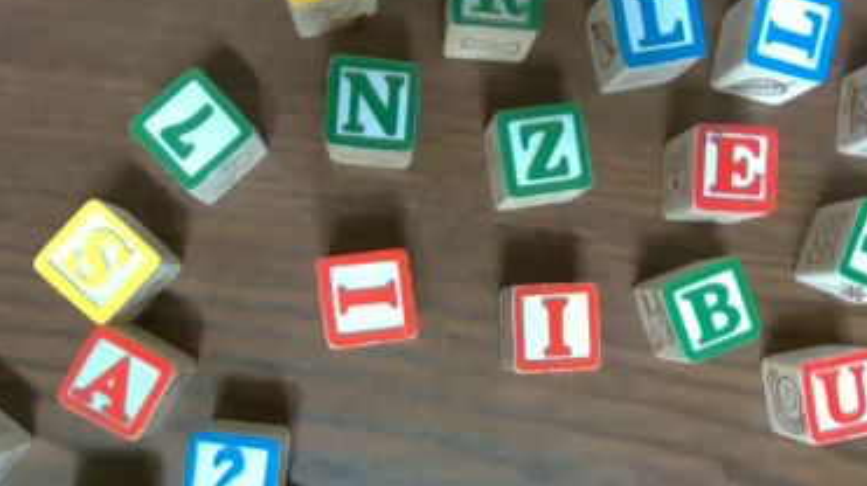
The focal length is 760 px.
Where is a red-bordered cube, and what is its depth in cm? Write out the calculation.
Pixel: (365, 293)
Endpoints: (361, 253), (373, 343)
Size in the image = √((373 - 361)² + (343 - 253)²) = 91 px
Physical size ≈ 3.0 cm
Distance = focal length · physical size / size in the image = 760 · 3.0 / 91 = 25.1 cm
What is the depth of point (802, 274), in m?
0.292
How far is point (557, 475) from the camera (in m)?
0.293
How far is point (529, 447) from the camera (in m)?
0.292
